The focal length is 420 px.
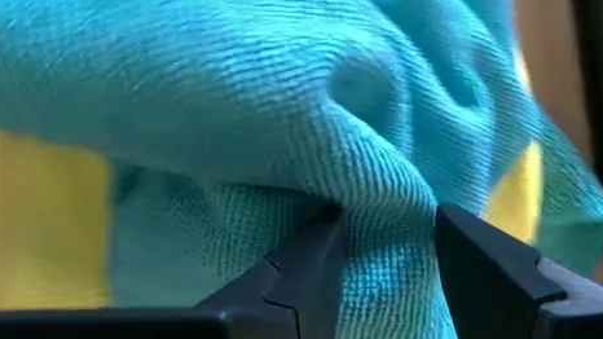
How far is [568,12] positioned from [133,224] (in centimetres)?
18.5

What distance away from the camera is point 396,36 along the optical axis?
0.364ft

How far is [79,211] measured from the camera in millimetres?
141

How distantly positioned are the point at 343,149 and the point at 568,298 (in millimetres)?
48

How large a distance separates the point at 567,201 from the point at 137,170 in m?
0.155

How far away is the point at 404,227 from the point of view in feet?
0.322

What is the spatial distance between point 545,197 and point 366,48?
110mm

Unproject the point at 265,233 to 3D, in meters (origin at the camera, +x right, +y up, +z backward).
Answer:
(-0.008, -0.014, -0.096)

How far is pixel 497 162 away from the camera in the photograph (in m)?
0.128

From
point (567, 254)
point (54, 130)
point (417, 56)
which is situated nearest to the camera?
point (54, 130)

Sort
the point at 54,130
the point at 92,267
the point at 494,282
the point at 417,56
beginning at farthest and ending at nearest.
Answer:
the point at 92,267
the point at 417,56
the point at 54,130
the point at 494,282

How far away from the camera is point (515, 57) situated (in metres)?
0.131

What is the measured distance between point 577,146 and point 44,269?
8.15 inches

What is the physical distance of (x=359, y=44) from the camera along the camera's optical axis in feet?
0.307

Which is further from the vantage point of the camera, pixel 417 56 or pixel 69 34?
pixel 417 56

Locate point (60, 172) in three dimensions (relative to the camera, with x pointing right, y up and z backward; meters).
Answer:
(-0.074, -0.001, -0.140)

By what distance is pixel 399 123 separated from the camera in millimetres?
104

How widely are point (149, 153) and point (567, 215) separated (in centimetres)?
15.4

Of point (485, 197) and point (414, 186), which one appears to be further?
point (485, 197)

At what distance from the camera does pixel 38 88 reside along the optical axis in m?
0.084

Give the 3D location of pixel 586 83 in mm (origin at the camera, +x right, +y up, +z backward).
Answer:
(124, 37, -167)

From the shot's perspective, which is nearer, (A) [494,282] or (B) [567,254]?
(A) [494,282]

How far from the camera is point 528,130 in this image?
5.06 inches
